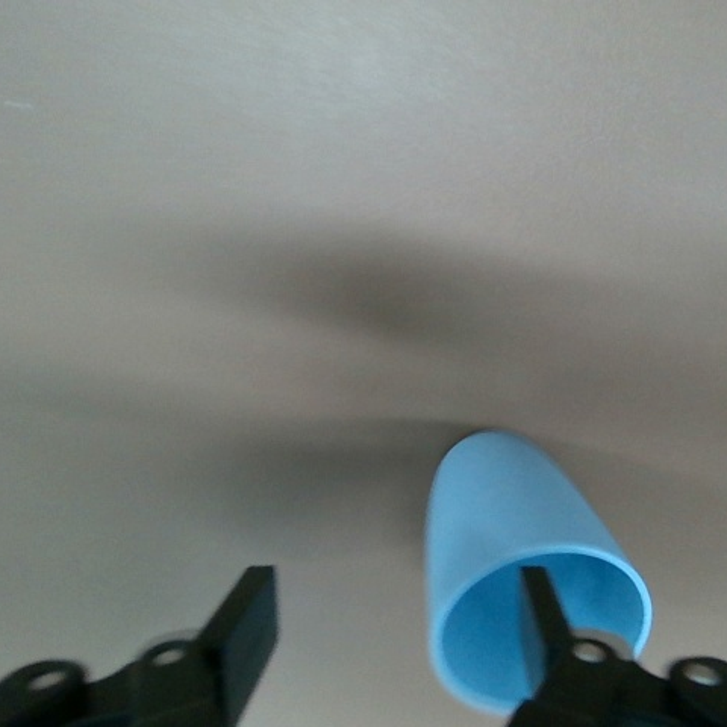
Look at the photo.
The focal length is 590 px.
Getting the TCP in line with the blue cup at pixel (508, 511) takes 4cm to the right and 1cm up.
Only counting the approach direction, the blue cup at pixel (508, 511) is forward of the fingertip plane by 5cm.
